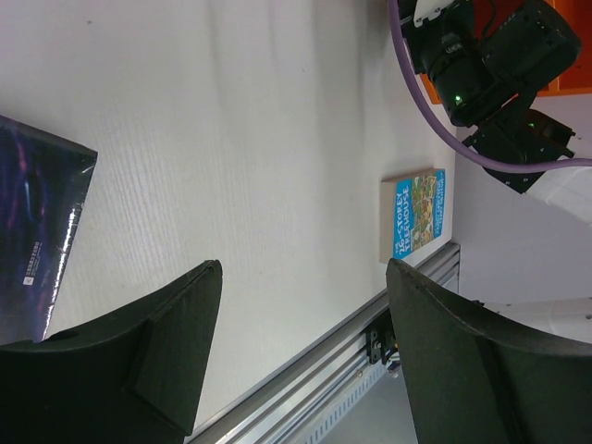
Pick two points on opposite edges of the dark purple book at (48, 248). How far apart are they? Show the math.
Real span ≈ 10.9 cm
Edges: (48, 133), (48, 324)
Apparent span = 324 − 133 = 191 px
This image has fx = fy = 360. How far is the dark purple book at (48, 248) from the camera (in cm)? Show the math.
Depth = focal length × real span / apparent span = 360 × 10.9 / 191 = 20.5 cm
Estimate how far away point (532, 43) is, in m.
0.326
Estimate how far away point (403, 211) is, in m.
0.565
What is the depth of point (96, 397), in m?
0.062
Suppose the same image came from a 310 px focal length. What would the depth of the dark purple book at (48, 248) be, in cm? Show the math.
Depth = focal length × real span / apparent span = 310 × 10.9 / 191 = 17.7 cm
